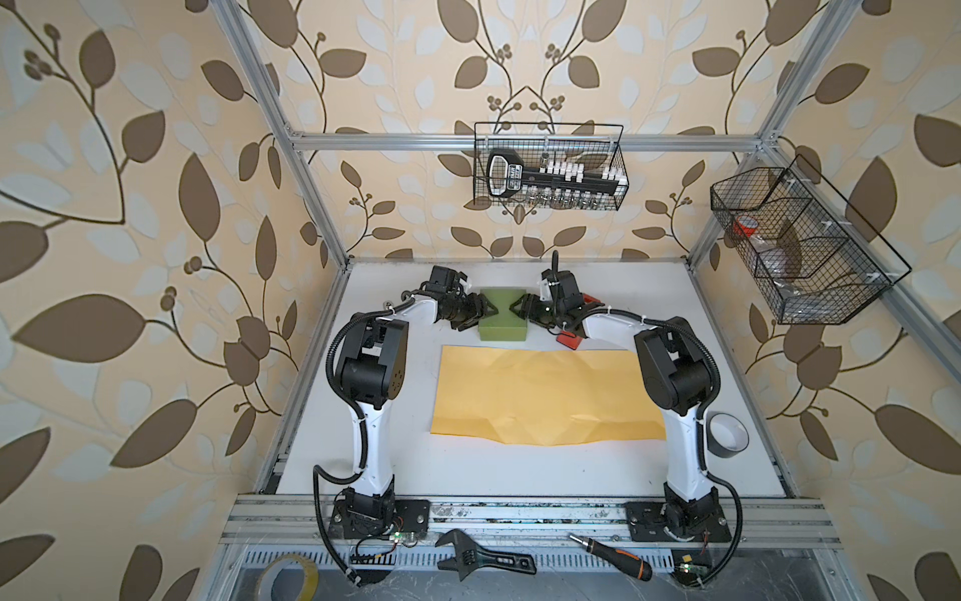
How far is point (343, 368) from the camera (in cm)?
57.4
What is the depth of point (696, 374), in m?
0.572
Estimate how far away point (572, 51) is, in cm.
79.1
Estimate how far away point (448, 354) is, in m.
1.006
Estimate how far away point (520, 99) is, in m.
0.867
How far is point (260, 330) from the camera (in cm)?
87.3
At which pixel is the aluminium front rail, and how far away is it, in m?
(541, 529), 0.750 m
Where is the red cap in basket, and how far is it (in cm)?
(748, 228), 81.9 cm
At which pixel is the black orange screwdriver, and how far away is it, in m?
(619, 559), 0.693 m
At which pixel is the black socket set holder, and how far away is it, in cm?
(507, 174), 85.3 cm
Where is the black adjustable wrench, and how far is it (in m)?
(466, 556), 0.707 m
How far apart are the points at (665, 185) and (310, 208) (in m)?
1.023
